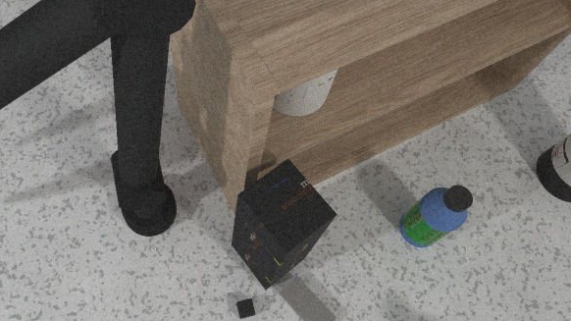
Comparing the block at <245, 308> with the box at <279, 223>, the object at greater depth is the block.
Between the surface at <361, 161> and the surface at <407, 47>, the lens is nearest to the surface at <407, 47>.
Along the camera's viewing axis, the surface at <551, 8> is 69 cm out.
